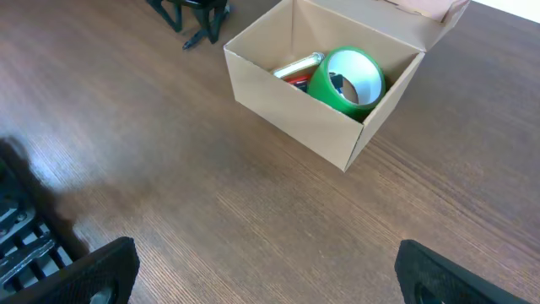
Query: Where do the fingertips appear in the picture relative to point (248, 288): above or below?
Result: above
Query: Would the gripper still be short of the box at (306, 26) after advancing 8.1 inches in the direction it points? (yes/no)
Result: yes
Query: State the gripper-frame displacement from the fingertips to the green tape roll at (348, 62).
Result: right by 4.2 inches; up by 1.1 inches; forward by 12.3 inches
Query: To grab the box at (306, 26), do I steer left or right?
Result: right
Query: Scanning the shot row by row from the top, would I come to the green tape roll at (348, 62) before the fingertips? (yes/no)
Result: yes
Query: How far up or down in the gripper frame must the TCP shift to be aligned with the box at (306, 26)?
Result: up by 2.8 inches
